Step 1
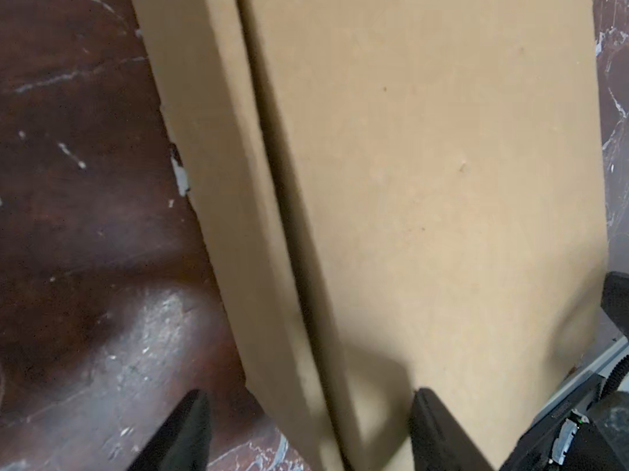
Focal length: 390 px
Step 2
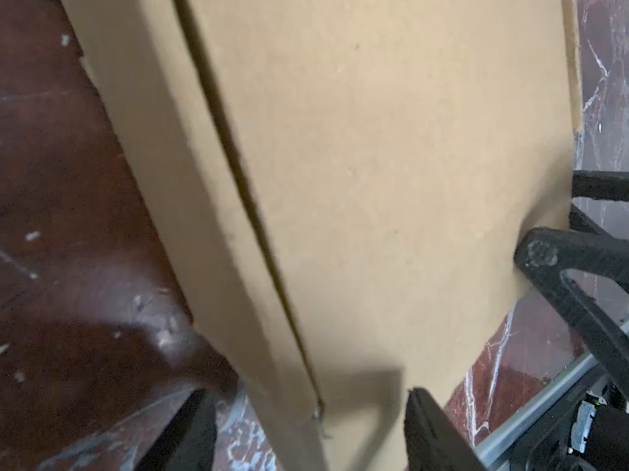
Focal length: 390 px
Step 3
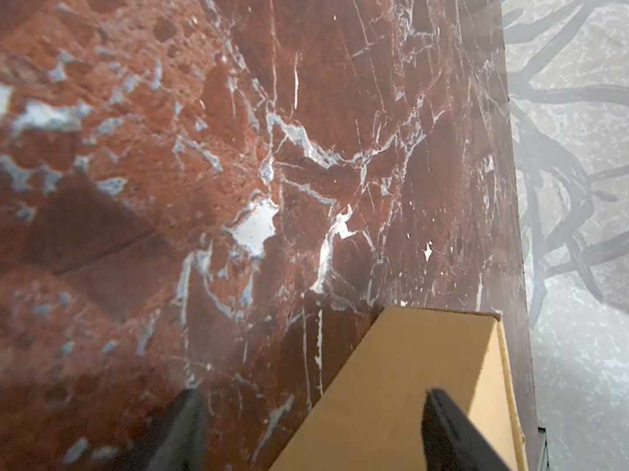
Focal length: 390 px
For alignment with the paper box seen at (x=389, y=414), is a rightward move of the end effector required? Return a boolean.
true
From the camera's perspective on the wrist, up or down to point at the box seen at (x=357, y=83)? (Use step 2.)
up
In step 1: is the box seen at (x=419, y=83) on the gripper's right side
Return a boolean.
true
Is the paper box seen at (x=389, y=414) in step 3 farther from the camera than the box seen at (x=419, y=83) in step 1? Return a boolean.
true
